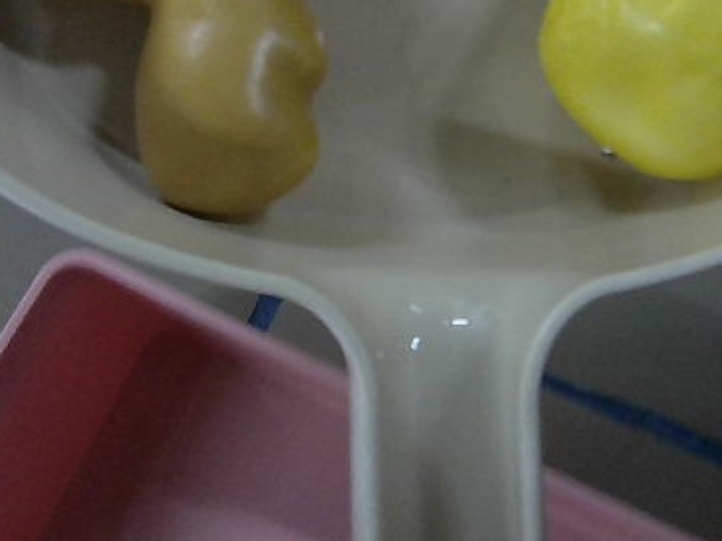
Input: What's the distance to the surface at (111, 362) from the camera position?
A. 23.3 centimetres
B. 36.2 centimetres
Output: B
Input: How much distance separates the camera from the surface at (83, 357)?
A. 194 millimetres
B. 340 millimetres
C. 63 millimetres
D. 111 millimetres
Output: B
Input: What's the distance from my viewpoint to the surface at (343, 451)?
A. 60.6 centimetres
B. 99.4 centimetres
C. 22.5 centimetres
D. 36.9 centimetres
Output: D
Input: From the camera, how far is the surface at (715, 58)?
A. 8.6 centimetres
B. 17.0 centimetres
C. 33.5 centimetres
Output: B
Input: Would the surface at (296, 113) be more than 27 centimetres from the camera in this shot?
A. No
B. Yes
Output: A
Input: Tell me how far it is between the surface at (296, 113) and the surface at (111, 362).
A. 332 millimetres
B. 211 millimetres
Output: B
